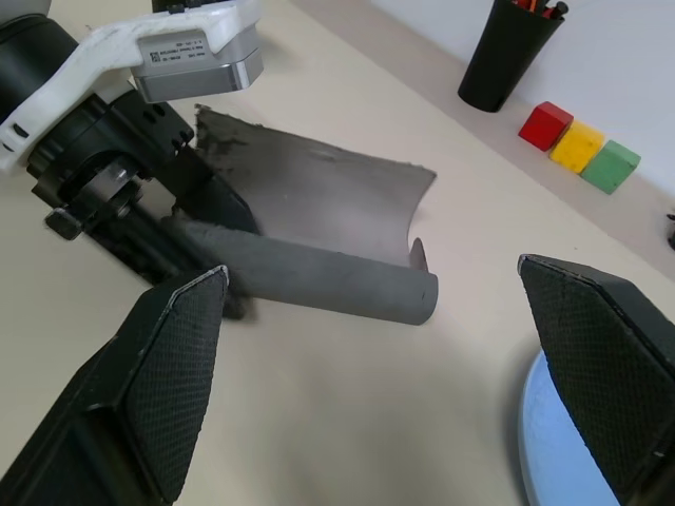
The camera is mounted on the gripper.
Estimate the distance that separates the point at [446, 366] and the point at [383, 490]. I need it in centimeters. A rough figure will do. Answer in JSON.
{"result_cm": 8}
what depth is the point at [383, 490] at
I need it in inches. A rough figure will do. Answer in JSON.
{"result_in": 7}
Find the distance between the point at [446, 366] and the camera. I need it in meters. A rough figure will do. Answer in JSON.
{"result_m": 0.23}
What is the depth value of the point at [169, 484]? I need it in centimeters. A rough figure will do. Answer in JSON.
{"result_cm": 7}
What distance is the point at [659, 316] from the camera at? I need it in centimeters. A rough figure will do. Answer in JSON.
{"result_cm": 7}
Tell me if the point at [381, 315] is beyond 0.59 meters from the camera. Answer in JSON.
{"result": false}
